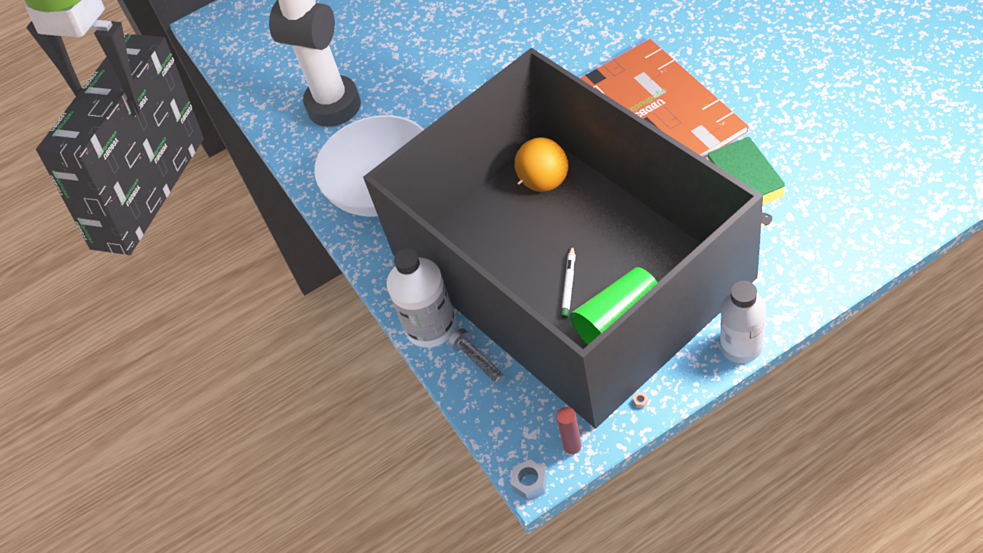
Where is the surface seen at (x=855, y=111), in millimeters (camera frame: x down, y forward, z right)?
(-234, 1573, 518)

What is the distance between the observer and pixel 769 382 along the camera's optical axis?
2.281 m

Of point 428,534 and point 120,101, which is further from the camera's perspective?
point 428,534

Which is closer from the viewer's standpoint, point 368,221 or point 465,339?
point 465,339

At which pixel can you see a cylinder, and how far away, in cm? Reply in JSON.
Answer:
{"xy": [569, 430], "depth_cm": 128.4}

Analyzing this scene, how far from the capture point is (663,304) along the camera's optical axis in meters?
1.280

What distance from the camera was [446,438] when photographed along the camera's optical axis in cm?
232.3

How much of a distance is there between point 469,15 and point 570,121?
37.9 centimetres

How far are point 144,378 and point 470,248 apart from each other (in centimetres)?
128.7

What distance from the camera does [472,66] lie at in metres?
1.749

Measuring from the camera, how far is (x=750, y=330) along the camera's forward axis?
1.309 m

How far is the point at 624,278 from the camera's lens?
139.5cm

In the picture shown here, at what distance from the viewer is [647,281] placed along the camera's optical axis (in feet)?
4.551

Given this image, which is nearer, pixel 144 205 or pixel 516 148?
pixel 144 205

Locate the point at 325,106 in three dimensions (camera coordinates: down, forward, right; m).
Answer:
(-0.261, 1.698, -0.255)

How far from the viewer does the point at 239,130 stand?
216.8 centimetres

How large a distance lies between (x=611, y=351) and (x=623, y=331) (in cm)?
2.8

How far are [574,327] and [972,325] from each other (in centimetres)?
124.3
